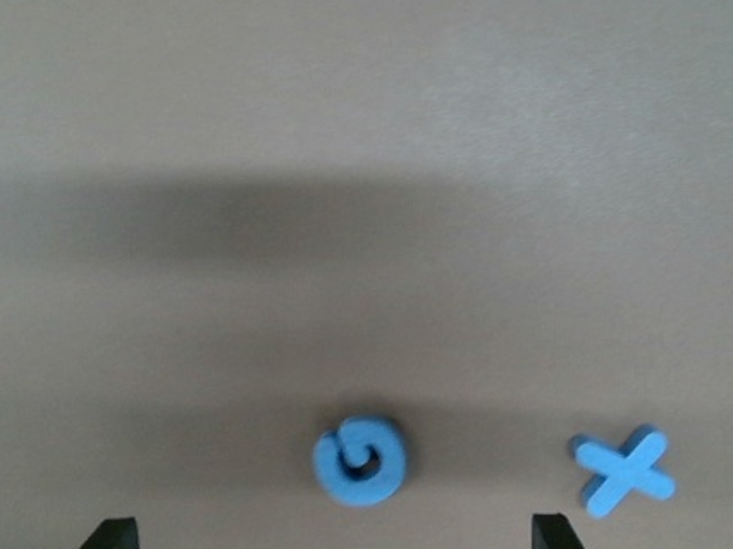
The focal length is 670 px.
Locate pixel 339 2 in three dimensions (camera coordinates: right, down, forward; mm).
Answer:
(-9, -88, 217)

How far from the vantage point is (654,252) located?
8.81 inches

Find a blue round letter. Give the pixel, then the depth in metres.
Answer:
[360,462], 0.234 metres

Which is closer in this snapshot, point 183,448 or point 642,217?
point 642,217

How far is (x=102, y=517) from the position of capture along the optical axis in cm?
24.9

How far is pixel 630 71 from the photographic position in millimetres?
215

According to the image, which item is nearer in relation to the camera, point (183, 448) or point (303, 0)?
point (303, 0)

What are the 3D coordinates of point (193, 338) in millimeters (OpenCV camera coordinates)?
(-61, 23, 237)

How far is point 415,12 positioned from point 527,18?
3.6cm

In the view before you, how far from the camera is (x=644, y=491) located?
23.0 centimetres

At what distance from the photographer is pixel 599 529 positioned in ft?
0.785

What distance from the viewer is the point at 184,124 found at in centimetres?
22.6

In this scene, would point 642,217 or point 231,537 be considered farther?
point 231,537

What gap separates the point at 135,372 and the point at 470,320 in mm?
121

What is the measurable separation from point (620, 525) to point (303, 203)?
16.3 cm

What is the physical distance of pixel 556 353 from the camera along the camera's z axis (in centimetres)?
23.1

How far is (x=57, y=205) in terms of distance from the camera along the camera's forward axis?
232 millimetres

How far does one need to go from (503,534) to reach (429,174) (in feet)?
0.438
